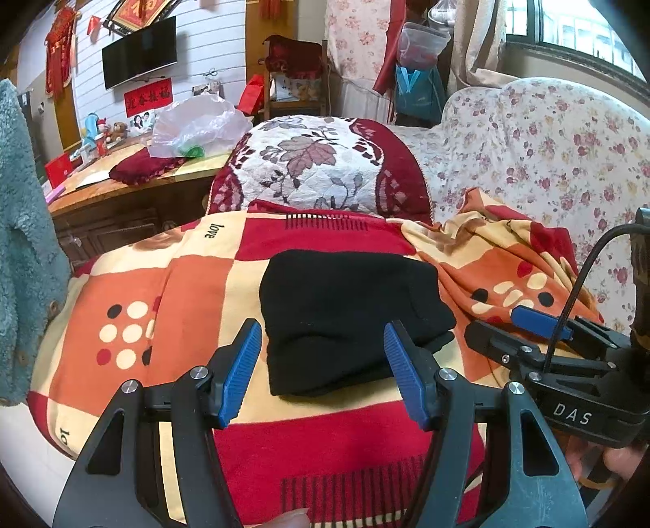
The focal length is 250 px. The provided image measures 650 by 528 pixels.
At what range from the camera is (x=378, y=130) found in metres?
0.66

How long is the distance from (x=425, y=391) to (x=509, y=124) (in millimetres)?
708

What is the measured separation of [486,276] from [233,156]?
25.00 inches

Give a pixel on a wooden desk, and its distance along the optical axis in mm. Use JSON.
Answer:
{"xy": [114, 191], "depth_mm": 599}

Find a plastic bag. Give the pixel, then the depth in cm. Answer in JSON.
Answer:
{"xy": [195, 130], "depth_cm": 64.7}

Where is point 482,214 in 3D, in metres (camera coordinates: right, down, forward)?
(0.333, -0.106, 0.431)

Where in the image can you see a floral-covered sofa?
(568, 154)

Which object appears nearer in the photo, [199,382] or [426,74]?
[199,382]

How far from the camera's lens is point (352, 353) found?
8.34 inches

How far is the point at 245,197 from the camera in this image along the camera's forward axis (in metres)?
0.51

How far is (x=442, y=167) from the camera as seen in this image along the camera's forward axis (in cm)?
58.4

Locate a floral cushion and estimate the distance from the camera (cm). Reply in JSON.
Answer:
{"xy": [321, 170], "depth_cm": 51.6}

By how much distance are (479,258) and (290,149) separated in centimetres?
46.8

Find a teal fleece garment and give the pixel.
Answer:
(20, 243)

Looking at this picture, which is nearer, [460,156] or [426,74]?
[460,156]

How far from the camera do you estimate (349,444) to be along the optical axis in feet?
0.65

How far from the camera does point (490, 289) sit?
32.5 centimetres

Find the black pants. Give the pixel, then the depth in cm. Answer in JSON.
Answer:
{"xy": [349, 317], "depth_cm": 23.5}

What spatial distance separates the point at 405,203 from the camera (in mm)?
534

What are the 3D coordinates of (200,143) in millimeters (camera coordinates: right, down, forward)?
(-386, -388, 662)

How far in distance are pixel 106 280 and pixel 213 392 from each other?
17.22 inches

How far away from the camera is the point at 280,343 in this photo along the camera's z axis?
0.716 ft

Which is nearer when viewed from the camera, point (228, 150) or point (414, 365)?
point (414, 365)
